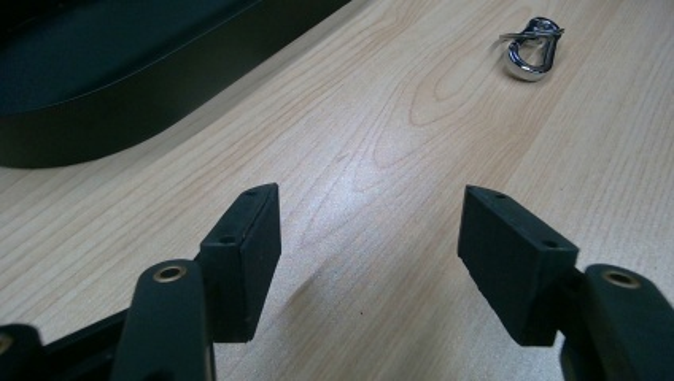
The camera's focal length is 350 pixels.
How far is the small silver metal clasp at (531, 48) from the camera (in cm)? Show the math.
Real size: about 3.0 cm
Edge pixels: (499, 38), (554, 55)
Apparent size = sqrt((554 - 499)^2 + (55 - 38)^2) = 58 px
Depth = focal length * real size / apparent size = 350 * 3.0 / 58 = 18.1 cm
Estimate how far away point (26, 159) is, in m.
0.15
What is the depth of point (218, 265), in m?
0.07
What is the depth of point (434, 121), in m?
0.16
